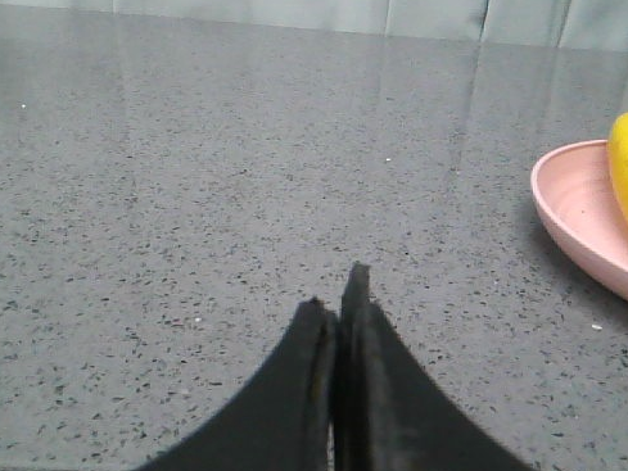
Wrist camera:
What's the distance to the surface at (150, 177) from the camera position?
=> It's 35.3 centimetres away.
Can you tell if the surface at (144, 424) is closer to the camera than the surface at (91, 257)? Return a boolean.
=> true
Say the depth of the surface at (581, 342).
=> I'd estimate 24.2 centimetres.
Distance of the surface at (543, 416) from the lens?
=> Roughly 20.8 centimetres.
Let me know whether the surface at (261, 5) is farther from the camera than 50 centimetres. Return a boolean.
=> true
